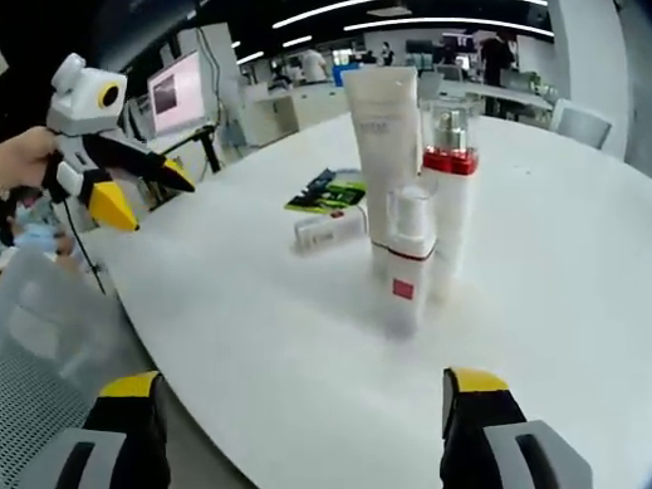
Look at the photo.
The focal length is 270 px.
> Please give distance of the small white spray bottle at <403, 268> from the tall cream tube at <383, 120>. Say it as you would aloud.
eleven centimetres
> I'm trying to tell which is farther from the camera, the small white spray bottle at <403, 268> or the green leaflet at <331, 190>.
the green leaflet
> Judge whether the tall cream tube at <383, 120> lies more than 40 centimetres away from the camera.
no
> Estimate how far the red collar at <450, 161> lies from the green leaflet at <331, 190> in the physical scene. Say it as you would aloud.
twenty-nine centimetres
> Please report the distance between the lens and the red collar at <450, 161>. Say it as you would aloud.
fifteen centimetres
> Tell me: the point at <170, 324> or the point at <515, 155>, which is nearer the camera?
the point at <170, 324>
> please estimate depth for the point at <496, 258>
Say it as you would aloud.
twenty-five centimetres
